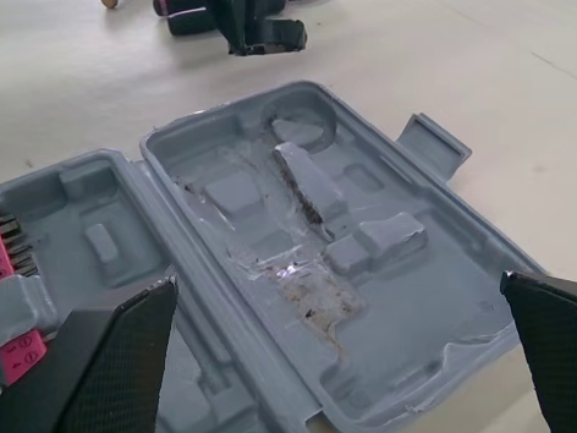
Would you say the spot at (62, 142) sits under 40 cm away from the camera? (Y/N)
Y.
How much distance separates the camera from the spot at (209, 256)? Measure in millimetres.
The depth is 221 mm.
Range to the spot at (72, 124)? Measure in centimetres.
The depth is 31.1 cm.
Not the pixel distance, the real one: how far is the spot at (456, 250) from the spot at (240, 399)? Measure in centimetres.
Looks like 12.6 cm.
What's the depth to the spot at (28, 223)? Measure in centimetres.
The camera is 24.5 cm from the spot at (28, 223).
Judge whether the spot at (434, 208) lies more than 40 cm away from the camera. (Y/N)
N.
